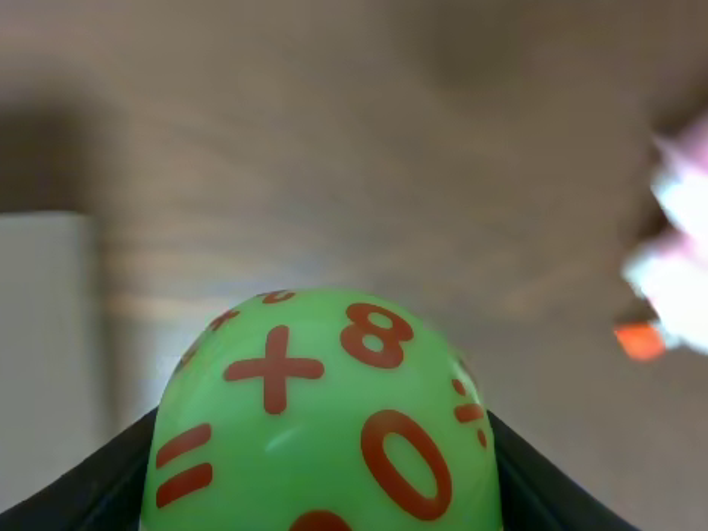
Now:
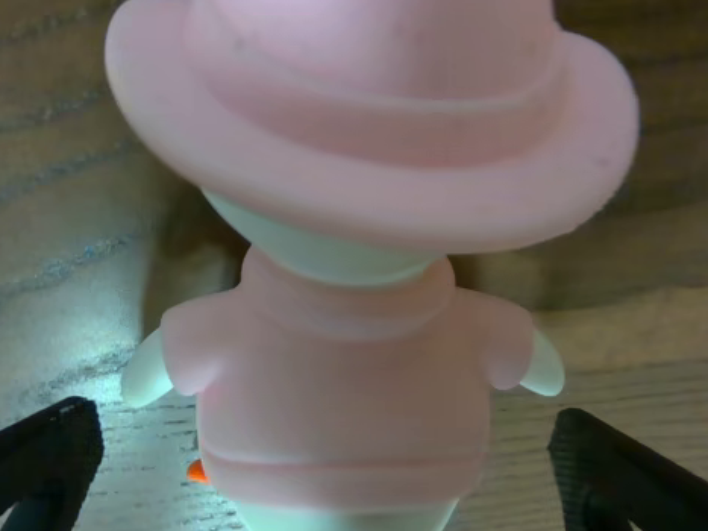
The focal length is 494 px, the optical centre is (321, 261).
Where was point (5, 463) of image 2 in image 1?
on the gripper
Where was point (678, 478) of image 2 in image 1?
on the gripper
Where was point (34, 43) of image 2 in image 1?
[597, 184]
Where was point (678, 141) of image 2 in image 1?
out of view
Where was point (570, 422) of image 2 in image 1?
on the gripper
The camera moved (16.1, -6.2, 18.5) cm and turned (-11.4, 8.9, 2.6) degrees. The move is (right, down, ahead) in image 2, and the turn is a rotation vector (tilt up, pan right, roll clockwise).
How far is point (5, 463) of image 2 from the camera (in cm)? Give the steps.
Same point in image 1: it moves with the camera, so can't triangulate
Depth ≈ 7.1 cm
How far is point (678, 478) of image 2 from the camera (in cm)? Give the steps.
Same point in image 1: it moves with the camera, so can't triangulate
Depth ≈ 6.7 cm
